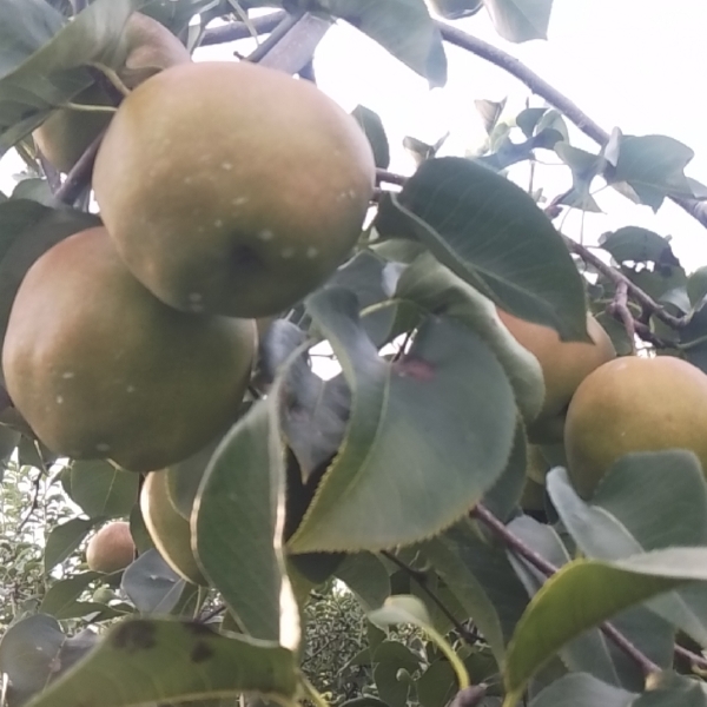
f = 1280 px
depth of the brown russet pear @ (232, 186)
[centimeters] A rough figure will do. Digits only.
37
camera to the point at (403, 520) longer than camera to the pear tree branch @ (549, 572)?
No
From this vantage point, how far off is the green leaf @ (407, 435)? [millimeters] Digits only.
380
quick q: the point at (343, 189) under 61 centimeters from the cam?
Yes
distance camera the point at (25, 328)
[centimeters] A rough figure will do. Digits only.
41
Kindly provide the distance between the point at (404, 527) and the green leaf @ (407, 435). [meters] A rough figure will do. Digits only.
0.03
